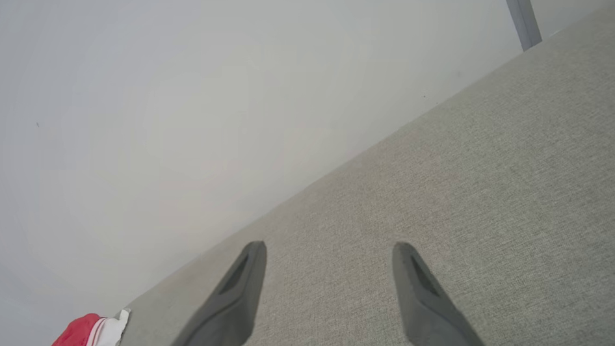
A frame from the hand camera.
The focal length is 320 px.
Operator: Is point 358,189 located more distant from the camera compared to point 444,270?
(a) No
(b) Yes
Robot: (b) Yes
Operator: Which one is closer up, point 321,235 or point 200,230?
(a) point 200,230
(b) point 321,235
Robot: (b) point 321,235
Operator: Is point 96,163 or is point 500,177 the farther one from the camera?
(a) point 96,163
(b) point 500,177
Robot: (a) point 96,163
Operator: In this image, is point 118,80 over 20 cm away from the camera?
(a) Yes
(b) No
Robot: (a) Yes
